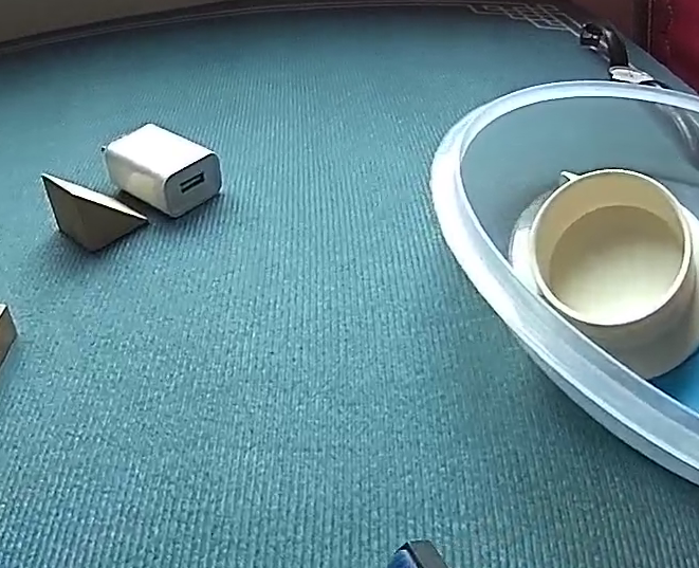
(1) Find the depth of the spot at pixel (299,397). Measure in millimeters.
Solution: 183 mm
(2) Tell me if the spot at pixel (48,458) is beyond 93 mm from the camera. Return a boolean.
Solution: true
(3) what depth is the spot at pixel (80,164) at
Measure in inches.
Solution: 11.8 in
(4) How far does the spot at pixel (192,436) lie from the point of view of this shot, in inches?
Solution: 6.7 in
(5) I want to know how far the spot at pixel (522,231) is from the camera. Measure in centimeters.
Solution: 24.6 cm
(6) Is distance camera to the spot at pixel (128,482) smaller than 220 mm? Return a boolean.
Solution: true
